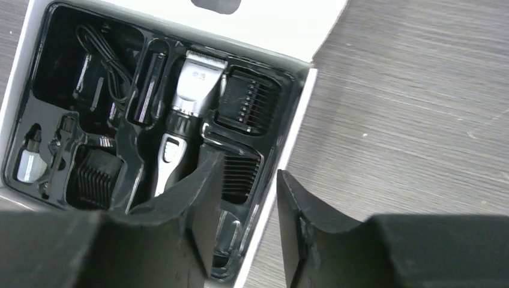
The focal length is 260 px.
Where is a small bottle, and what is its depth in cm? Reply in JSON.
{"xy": [30, 170], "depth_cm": 25.5}
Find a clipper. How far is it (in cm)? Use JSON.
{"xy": [204, 67], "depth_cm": 24.1}
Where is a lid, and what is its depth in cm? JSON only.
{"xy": [285, 26], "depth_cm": 20.4}
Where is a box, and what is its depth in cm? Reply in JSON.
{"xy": [268, 32], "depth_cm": 20.7}
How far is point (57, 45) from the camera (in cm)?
25.8
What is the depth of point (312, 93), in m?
0.263
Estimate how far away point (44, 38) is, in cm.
24.8
